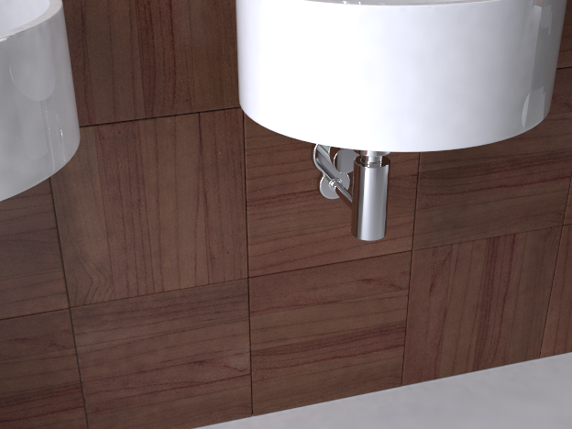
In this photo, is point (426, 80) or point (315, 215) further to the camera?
point (315, 215)

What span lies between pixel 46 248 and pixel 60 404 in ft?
1.05

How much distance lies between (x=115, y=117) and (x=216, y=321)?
1.41ft

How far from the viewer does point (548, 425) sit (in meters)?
1.57

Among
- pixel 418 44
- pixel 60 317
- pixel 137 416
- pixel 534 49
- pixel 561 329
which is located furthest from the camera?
pixel 561 329

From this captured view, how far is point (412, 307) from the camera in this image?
5.21 feet

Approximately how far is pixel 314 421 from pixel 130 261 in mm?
504

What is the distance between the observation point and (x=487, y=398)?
64.6 inches

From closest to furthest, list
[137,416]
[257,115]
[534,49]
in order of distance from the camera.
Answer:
[534,49] → [257,115] → [137,416]

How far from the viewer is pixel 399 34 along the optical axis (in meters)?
0.89

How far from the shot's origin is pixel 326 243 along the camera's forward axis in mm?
1462

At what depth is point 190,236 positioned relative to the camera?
1370 mm

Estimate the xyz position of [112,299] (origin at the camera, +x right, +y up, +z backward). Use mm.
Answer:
(-298, -145, -1374)

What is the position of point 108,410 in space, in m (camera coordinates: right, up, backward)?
(-0.33, -0.36, -1.47)

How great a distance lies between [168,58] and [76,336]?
51cm

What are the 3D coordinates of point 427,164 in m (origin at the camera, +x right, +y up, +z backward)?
(0.25, 0.09, -1.46)

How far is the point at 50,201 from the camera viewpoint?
49.7 inches

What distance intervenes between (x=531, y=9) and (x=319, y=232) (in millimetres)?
619

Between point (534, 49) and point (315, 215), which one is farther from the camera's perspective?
point (315, 215)

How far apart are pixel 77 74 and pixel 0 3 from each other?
0.18 m

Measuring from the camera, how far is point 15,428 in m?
1.42

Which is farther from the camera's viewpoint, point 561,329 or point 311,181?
point 561,329

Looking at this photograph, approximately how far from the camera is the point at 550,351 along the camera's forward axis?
176 centimetres
